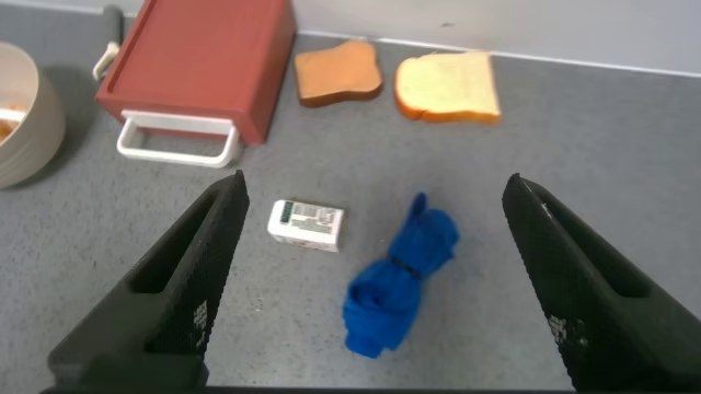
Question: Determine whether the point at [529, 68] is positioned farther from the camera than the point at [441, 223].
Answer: Yes

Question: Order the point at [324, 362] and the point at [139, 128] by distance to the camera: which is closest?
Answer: point at [324, 362]

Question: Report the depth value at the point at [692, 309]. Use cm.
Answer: 37.5

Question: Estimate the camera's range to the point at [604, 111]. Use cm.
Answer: 47.6

